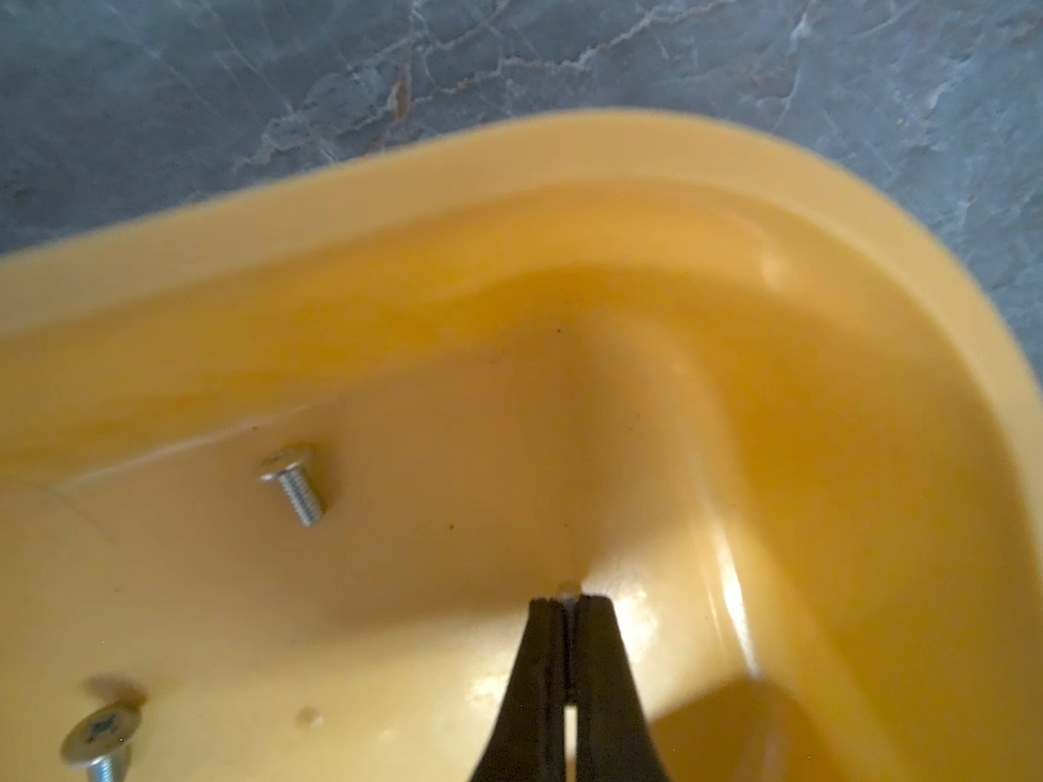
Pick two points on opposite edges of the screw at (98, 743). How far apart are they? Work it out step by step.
True size: about 1.3 cm
Opposite edges: (67, 735), (128, 751)
Size in pixels = sqrt((128 - 67)^2 + (751 - 735)^2) = 63 px
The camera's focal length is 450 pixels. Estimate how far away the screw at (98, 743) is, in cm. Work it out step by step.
Distance from the camera = focal length * true size / size in pixels = 450 * 1.3 / 63 = 9.3 cm
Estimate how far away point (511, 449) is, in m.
0.103
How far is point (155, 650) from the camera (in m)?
0.099
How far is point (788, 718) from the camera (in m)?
0.112
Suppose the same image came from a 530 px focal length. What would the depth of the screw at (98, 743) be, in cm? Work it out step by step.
Distance from the camera = focal length * true size / size in pixels = 530 * 1.3 / 63 = 10.9 cm
